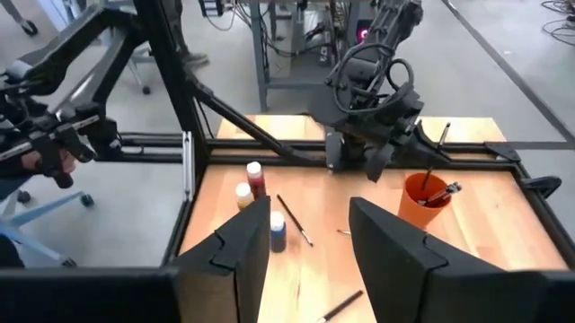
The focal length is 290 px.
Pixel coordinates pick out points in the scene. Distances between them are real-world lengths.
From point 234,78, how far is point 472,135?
2.046 meters

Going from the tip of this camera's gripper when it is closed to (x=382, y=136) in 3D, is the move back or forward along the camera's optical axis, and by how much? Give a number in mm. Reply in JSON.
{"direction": "forward", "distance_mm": 348}

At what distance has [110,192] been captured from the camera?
5.625 feet

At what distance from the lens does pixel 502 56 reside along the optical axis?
2.595m

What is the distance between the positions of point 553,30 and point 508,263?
358.3cm

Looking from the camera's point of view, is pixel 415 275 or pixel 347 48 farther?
pixel 347 48

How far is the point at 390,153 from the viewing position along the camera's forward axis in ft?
1.375

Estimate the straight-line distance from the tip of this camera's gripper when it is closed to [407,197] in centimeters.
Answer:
45.9

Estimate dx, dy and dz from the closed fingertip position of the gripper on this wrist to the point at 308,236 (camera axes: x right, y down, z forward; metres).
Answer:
(0.034, 0.134, 0.469)

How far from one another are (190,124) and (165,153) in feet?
0.490

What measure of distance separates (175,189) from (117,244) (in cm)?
40.6

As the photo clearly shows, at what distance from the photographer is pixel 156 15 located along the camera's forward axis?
0.463 m

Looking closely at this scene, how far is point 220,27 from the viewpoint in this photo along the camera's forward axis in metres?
2.970

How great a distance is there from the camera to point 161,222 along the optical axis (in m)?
1.568

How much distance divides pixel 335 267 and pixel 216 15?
171.0cm

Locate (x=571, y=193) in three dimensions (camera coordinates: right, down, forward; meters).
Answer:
(1.579, 0.189, 1.599)

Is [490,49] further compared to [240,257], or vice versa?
[490,49]

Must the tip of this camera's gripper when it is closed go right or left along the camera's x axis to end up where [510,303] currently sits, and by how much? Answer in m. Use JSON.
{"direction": "right", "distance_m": 0.021}

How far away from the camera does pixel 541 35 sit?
2826mm

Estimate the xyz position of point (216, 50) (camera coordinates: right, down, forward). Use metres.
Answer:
(-0.667, -1.048, 2.798)

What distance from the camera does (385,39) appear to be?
506 millimetres

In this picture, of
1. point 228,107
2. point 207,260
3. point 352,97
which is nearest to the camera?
point 207,260

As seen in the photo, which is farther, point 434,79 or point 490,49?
point 490,49

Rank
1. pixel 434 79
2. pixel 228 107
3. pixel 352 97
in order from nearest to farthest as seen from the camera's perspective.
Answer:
pixel 352 97, pixel 228 107, pixel 434 79

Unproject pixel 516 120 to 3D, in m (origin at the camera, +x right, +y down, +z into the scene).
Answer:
(1.612, -0.271, 2.024)

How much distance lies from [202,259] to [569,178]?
2.308 meters

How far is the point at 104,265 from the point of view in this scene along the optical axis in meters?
1.415
